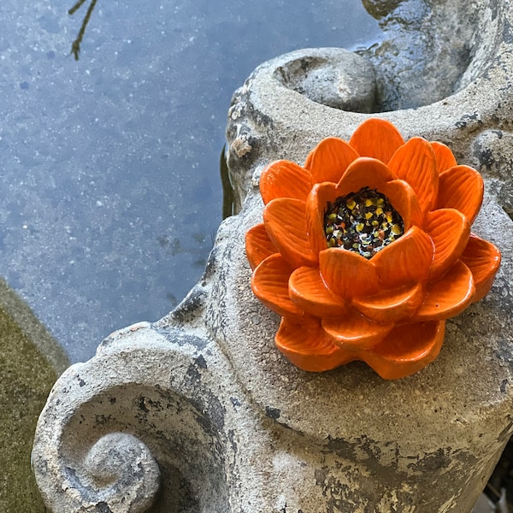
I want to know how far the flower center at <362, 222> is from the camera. Somewhere near 59.9 cm.
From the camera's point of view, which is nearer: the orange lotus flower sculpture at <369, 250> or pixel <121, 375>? The nearer one is the orange lotus flower sculpture at <369, 250>.
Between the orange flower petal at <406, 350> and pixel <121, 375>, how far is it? Just about 20.3 cm.
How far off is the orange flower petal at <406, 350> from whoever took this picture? Looks like 57.7 cm.
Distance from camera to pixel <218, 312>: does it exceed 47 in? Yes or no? no
